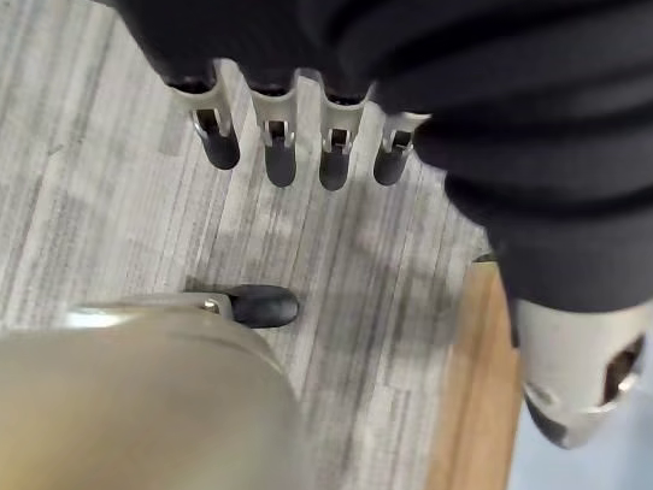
How much further from the camera does the surface at column 458, row 431 appear to be than the surface at column 249, row 396? Report lengths in inches. A rough figure will do. Format: JSON
=> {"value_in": 18}
